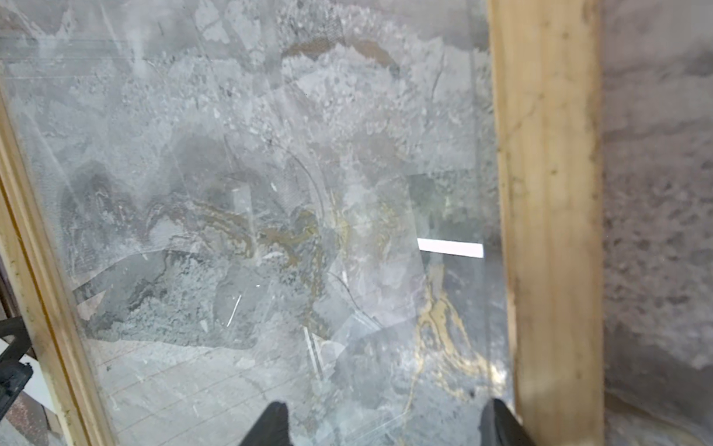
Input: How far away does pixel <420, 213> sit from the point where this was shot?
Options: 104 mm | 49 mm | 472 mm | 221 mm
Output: 104 mm
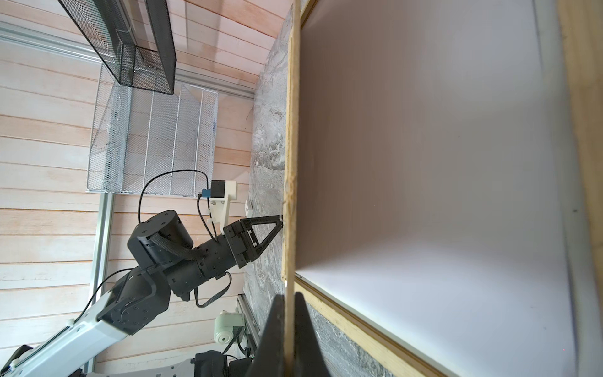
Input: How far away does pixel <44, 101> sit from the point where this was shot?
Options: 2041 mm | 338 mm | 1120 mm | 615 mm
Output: 615 mm
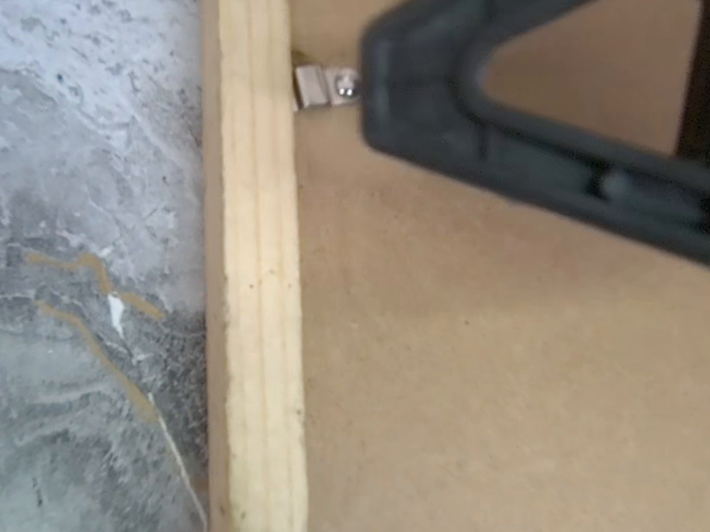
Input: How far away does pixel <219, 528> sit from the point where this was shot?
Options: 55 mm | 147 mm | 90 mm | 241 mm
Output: 90 mm
